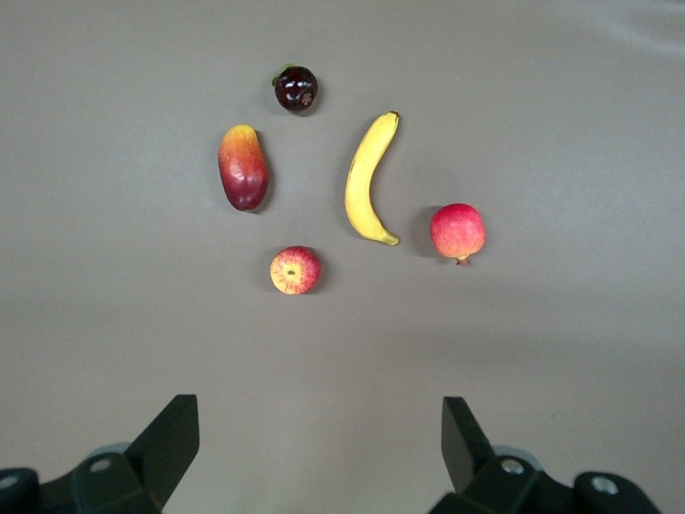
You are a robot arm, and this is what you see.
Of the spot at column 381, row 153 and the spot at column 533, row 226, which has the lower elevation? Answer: The one that's lower is the spot at column 533, row 226.
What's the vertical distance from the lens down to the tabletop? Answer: The camera is 63.7 cm above the tabletop.
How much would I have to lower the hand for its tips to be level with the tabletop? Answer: To bring its tips level with the tabletop, the hand must descend 48.1 cm.
